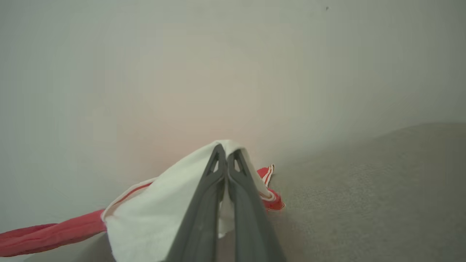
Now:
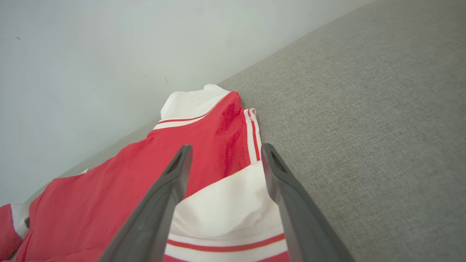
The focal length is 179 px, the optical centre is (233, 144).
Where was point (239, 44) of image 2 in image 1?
[276, 146]
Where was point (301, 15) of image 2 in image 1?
[341, 128]
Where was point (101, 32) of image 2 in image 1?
[154, 124]
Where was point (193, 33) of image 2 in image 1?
[235, 134]
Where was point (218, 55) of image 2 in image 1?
[255, 154]
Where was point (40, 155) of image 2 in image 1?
[62, 216]
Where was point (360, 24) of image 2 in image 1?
[419, 161]
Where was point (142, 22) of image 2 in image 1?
[191, 121]
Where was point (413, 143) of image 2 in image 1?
out of view
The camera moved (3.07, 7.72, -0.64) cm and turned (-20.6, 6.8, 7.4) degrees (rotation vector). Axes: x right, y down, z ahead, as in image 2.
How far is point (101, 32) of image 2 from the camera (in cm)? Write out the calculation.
Same point in image 1: (154, 124)
Lens distortion: too large to triangulate
Depth by eye ≈ 36.1 cm
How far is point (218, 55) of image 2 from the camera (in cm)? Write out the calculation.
Same point in image 1: (255, 154)
Lens distortion: small
Without the rotation = (255, 154) rotated by (20.6, -6.8, -7.4) degrees = (231, 86)
Shift in y = 86 - 55 = 31 px
Pixels from centre = 86 - 144 = -58 px
Depth = (focal length × move down - pixels from centre × move ahead) / shift = (179 × 7.72 - (-58) × (-0.64)) / 31 = (1381.88 - 37.12) / 31 = 1344.76 / 31 = 43.4 cm
